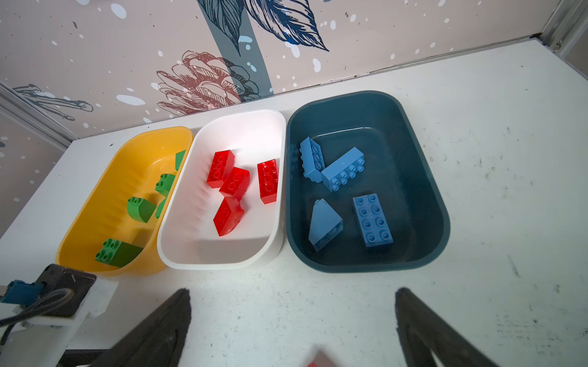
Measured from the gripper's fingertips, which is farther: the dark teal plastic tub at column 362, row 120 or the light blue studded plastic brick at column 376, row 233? dark teal plastic tub
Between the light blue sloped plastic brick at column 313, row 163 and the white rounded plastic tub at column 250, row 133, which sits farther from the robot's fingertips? white rounded plastic tub
